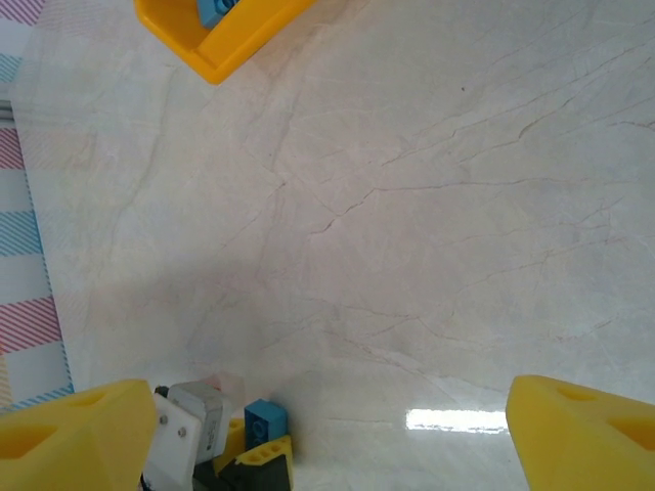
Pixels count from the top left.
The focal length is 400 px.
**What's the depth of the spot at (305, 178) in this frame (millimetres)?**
299 mm

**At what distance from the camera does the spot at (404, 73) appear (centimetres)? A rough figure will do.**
24 cm

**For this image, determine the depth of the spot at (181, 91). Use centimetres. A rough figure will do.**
39 cm

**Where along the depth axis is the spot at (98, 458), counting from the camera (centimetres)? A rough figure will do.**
7 cm

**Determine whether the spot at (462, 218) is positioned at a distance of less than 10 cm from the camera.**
no

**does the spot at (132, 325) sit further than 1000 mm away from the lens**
no

